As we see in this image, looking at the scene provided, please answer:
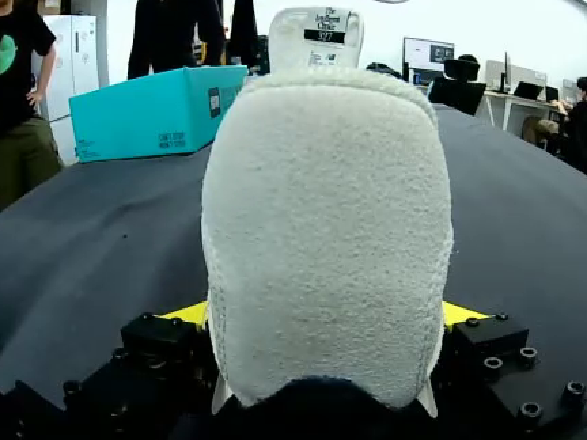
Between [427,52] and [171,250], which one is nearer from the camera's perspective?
[171,250]

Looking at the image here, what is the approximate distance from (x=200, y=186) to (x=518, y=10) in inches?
158.31

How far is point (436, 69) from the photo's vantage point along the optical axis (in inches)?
97.50

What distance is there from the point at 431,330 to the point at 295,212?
41 mm

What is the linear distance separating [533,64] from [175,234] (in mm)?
4068

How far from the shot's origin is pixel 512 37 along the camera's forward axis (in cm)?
212.2

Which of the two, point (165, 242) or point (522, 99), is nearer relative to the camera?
point (165, 242)

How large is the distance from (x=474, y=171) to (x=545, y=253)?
180mm

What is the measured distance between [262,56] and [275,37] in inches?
103.43

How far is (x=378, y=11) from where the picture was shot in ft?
7.74

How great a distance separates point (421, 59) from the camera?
2468 mm

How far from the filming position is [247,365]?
5.8cm

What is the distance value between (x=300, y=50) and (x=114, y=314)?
0.712 ft

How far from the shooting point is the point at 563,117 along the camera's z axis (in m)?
1.81

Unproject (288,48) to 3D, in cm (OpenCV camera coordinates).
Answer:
(-0.6, -12.0, 17.6)

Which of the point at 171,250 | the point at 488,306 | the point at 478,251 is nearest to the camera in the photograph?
the point at 488,306

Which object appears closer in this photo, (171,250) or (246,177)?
(246,177)

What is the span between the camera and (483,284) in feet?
0.50

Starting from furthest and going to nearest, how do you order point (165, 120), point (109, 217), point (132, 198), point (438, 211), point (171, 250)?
1. point (165, 120)
2. point (132, 198)
3. point (109, 217)
4. point (171, 250)
5. point (438, 211)

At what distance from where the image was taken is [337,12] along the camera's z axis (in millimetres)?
152

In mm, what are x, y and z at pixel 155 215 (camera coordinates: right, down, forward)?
(-137, -2, 262)

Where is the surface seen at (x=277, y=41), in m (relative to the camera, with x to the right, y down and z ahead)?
(-0.014, -0.124, 0.173)

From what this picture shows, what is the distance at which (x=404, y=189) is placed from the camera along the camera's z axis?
5.2cm
